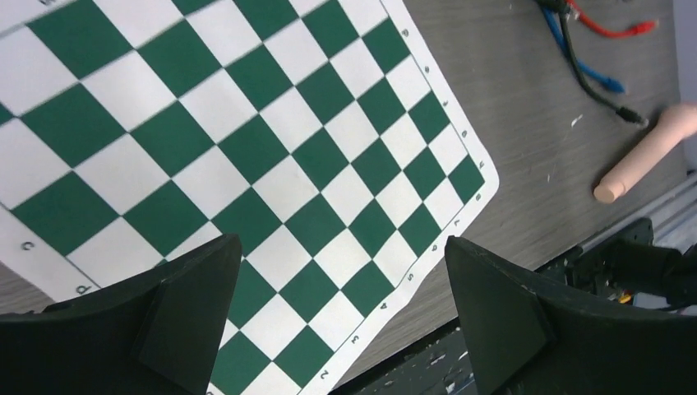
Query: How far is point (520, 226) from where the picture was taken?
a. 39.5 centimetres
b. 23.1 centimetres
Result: a.
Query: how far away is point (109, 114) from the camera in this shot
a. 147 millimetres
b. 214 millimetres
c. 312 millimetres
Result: b.
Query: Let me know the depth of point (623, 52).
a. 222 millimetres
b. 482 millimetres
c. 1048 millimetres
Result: b.
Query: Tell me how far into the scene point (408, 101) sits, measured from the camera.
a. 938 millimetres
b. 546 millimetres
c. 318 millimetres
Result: c.
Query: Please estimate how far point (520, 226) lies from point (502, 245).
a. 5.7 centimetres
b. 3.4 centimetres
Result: b.
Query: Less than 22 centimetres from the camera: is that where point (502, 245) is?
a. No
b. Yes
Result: a.
